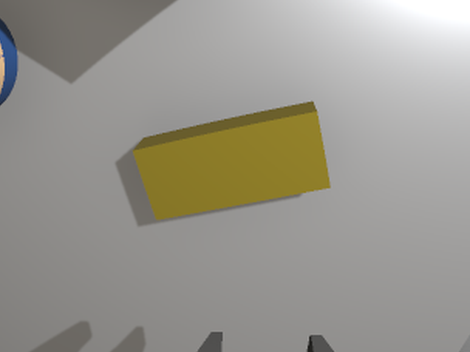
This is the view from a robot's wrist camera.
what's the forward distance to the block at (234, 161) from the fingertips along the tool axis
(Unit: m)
0.100 m
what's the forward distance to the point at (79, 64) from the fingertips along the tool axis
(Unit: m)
0.127 m
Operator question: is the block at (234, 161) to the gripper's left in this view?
yes
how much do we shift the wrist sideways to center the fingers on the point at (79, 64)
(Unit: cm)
left by 9.7 cm
